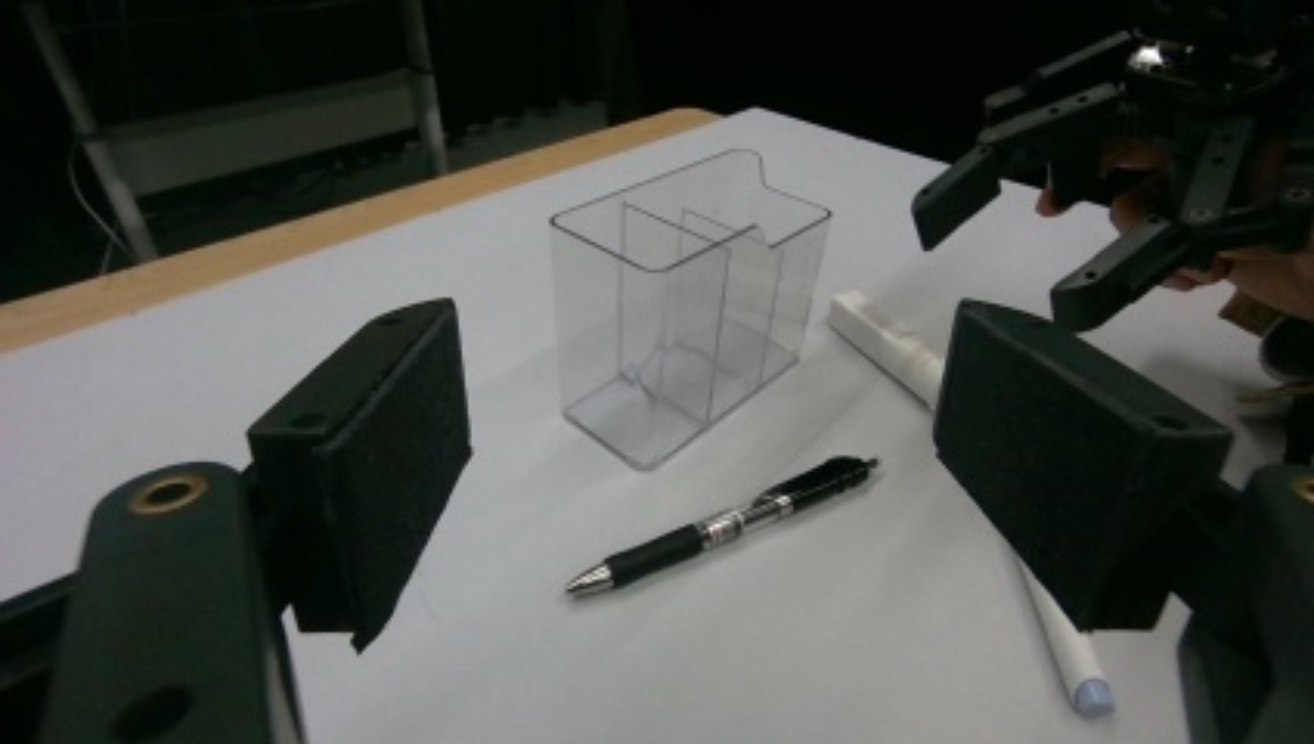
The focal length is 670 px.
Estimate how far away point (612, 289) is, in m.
0.257
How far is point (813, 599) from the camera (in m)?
0.250
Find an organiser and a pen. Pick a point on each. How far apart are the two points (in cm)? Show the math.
Organiser: pixel (692, 305), depth ≈ 26.1 cm
Pen: pixel (720, 525), depth ≈ 26.5 cm
Gap in the image plane ≈ 8.7 cm
Depth gap = 26.5 − 26.1 = 0.4 cm
Straight-line distance = √(gap in the image plane² + depth gap²) = √(8.7² + 0.4²) = 8.7 cm
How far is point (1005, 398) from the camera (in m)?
0.092
